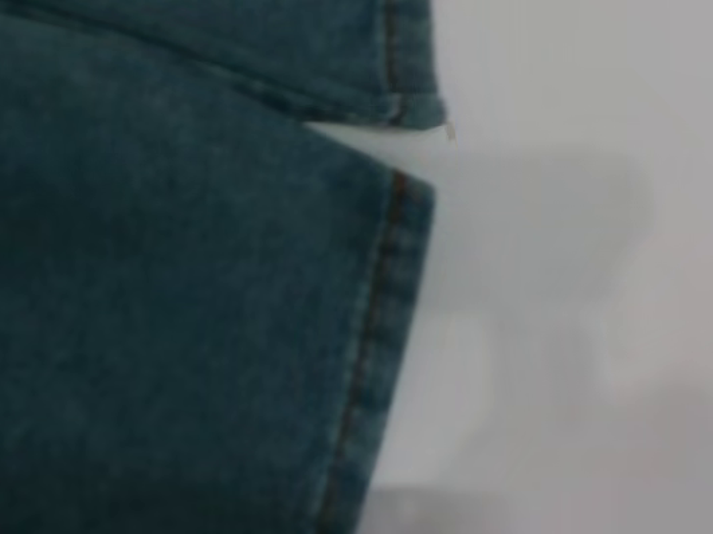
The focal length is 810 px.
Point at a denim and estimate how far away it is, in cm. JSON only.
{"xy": [136, 291], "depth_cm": 24.2}
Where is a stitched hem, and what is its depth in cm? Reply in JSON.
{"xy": [395, 282], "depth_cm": 25.4}
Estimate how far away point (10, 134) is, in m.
0.244
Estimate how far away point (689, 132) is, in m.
0.277
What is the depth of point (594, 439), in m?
0.250
